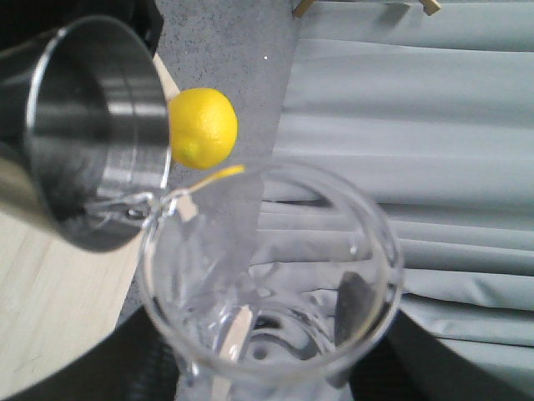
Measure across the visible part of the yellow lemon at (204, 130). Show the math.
Physical size ≈ 6.9 cm
Edge pixels: (201, 88), (207, 169)
Size in the image = √((207 − 201)² + (169 − 88)²) = 81 px
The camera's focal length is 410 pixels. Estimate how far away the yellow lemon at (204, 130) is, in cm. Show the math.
Distance = focal length × physical size ÷ size in the image = 410 × 6.9 ÷ 81 = 34.9 cm
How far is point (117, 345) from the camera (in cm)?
7.8
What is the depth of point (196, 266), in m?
0.105
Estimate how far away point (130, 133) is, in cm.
9.8
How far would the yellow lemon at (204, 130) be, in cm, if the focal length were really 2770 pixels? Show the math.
Distance = focal length × physical size ÷ size in the image = 2770 × 6.9 ÷ 81 = 236.0 cm
